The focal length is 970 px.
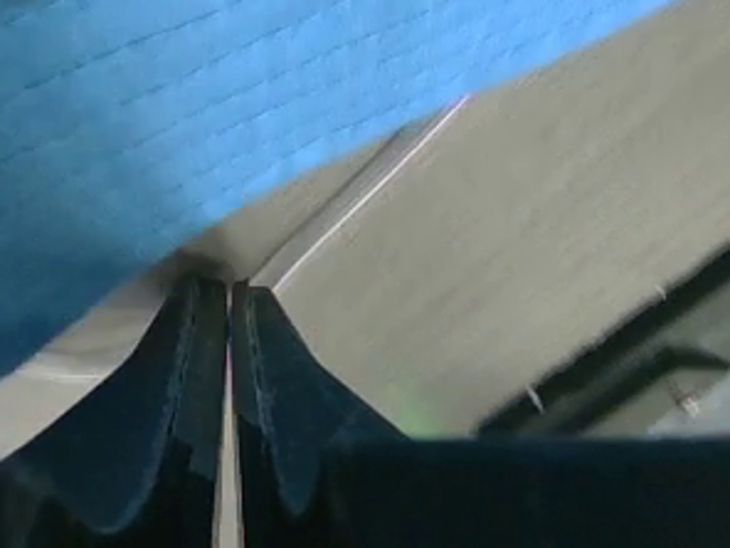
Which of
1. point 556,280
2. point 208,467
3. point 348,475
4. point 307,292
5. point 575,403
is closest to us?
point 348,475

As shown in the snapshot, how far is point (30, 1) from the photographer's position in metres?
0.08

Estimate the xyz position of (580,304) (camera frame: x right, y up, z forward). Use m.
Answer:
(0.054, -0.007, 0.256)

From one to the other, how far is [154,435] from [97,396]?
1.3cm

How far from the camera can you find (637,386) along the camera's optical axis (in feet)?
1.15

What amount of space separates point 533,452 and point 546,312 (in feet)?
0.70

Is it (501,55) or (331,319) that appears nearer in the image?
(501,55)

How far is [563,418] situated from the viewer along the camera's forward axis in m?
0.34

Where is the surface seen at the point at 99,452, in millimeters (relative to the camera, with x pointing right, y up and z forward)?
(-22, -15, 80)

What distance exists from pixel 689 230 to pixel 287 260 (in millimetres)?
130

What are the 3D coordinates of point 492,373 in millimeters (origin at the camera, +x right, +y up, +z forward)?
(33, -26, 272)

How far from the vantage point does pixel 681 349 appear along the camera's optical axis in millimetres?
345

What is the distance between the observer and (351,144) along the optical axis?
0.12m

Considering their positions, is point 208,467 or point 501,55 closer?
point 208,467

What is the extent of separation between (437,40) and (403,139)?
2.7 cm

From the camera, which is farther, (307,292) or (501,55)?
(307,292)

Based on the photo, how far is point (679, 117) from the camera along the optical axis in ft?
0.60

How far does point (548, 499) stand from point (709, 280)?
28.6cm

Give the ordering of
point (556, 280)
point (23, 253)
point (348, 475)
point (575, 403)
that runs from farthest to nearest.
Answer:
point (575, 403) → point (556, 280) → point (23, 253) → point (348, 475)

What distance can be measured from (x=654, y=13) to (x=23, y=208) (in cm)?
9.6

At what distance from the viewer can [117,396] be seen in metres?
0.10

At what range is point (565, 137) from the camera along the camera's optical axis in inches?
6.54

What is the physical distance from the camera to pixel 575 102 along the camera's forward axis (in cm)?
15.7
